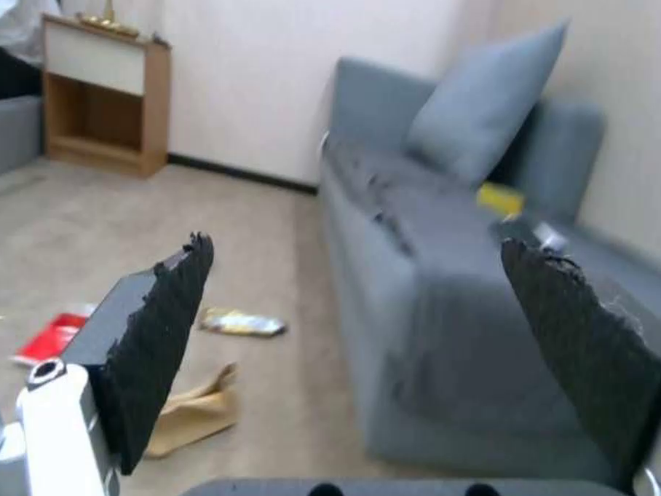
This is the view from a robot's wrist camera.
Can you tell how far pixel (15, 237) is from the camera in inches? Tell me briefly. Pixel (15, 237) appears at a camera distance of 37.8 in.
Which is nearer to the camera, would you say: pixel (328, 363) or pixel (303, 97)? Tell me briefly. Of pixel (328, 363) and pixel (303, 97), the camera is closer to pixel (328, 363).
Estimate the real-world distance between pixel (186, 33) and pixel (255, 258). I need it in inches. Tell me briefly. distance from pixel (186, 33) to pixel (255, 258) is roughly 43.5 in
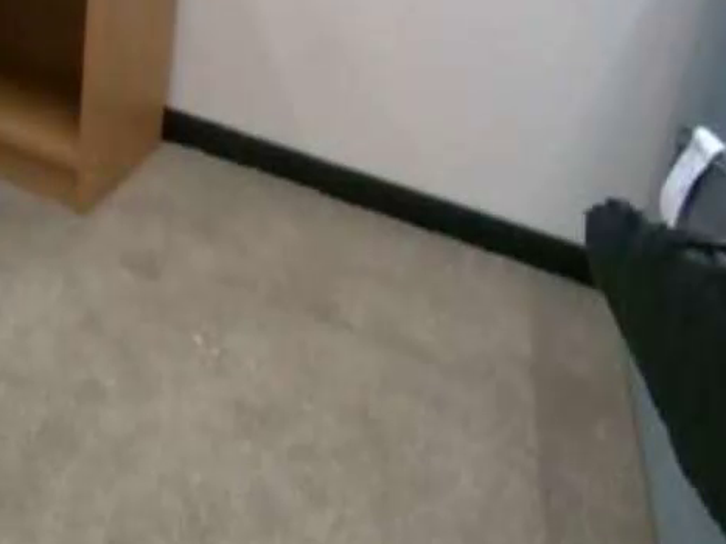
Can you tell how far pixel (335, 460) is from the camera in inches? Tell me briefly. Pixel (335, 460) appears at a camera distance of 33.5 in.
Which is nearer to the camera, would you say: pixel (428, 252) or pixel (90, 55)? Tell me briefly. Of pixel (428, 252) and pixel (90, 55), the camera is closer to pixel (90, 55).
Estimate the real-world distance between pixel (204, 533) and pixel (428, 252). I need it in inches. Tell me briefly. distance from pixel (204, 533) to pixel (428, 252) is roughly 26.3 in
